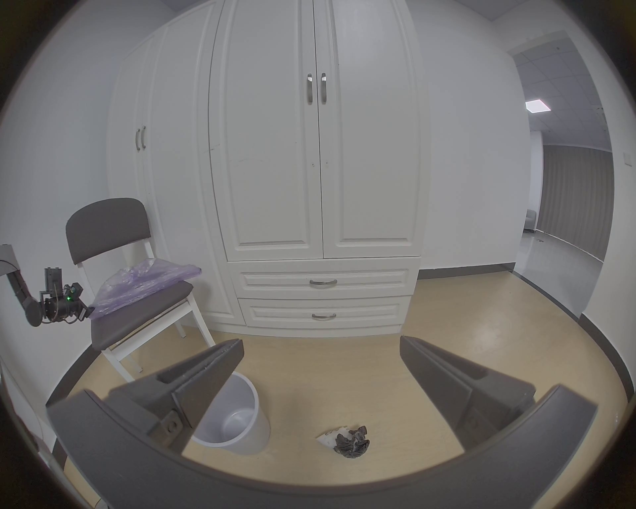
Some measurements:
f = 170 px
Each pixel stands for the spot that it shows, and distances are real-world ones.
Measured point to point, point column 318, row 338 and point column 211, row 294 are 57.7cm apart.
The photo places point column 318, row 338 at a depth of 82.6cm.
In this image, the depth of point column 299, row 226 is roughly 60.9cm.
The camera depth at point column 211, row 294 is 74.0cm.
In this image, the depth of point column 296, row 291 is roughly 70.6cm.
